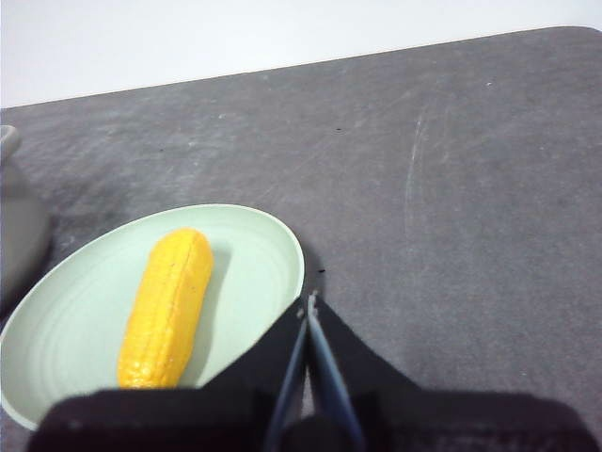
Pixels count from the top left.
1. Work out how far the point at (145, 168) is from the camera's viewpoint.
0.508 m.
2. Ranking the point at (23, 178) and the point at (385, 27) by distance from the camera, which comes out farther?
The point at (385, 27).
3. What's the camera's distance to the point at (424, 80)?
0.583 m.
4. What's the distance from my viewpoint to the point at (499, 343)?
0.240 m.
